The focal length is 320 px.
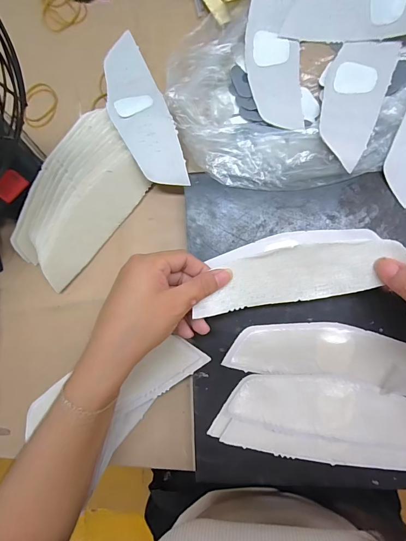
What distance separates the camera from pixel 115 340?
22.8cm

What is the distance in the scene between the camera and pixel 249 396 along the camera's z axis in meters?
0.304

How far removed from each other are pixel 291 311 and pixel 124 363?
0.545ft

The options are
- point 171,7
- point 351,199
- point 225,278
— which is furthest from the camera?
point 171,7

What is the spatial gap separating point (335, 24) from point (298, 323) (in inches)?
12.02

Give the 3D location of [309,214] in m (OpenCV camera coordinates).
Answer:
(0.104, -0.054, 0.313)

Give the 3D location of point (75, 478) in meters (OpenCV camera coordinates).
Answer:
(-0.105, 0.172, 0.267)

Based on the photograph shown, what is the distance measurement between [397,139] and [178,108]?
0.210m

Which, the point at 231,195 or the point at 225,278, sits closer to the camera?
the point at 225,278

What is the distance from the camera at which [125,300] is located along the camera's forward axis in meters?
0.237

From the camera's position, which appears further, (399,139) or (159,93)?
(159,93)

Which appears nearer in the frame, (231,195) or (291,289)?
(291,289)

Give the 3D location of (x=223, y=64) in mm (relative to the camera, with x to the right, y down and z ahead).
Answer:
(21, -212, 332)

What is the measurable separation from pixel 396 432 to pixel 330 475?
0.236 ft

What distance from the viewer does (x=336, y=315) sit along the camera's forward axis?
0.307m

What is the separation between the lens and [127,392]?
31.8 centimetres

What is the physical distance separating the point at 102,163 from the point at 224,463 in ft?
1.034

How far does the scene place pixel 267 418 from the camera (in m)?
0.298

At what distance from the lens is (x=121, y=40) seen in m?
0.363

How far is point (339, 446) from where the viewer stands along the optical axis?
0.296m

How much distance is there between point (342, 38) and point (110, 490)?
4.609ft

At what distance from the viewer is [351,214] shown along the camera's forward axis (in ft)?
1.014

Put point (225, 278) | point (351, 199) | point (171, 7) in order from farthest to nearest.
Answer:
1. point (171, 7)
2. point (351, 199)
3. point (225, 278)
